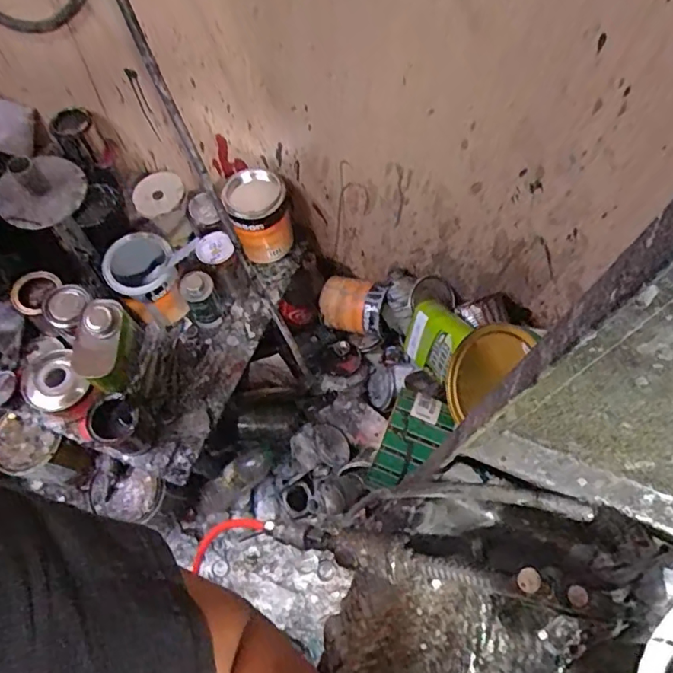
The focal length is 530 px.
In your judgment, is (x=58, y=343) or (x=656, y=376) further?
(x=58, y=343)

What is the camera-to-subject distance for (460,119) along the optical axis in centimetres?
69.3

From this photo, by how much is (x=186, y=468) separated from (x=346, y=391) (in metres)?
0.355

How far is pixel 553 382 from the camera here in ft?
0.884

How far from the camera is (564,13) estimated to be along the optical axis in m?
0.536

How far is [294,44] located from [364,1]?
10.2 cm

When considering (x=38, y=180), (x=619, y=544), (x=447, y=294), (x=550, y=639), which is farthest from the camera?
(x=447, y=294)

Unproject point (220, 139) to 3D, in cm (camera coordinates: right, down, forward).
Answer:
(-20.0, -33.8, 90.5)

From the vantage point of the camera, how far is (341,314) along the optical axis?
1064 mm

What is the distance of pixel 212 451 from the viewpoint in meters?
1.200

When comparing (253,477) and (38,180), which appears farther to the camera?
(253,477)

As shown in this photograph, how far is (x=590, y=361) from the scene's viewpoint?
0.238 m

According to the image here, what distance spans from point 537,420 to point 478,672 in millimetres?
270

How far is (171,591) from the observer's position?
0.817ft

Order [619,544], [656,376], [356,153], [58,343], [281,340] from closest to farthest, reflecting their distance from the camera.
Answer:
[656,376]
[619,544]
[356,153]
[58,343]
[281,340]

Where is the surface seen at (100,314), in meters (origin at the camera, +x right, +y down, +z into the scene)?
(-0.326, -0.031, 0.728)

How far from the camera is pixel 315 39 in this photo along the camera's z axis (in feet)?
2.173

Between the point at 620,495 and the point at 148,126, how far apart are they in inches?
39.20

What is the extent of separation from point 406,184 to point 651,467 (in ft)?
1.948

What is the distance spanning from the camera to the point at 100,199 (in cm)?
102.6

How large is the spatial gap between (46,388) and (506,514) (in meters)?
0.710

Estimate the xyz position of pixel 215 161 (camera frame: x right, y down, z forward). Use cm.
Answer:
(-21.8, -31.4, 94.6)

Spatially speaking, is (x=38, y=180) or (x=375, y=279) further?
(x=375, y=279)
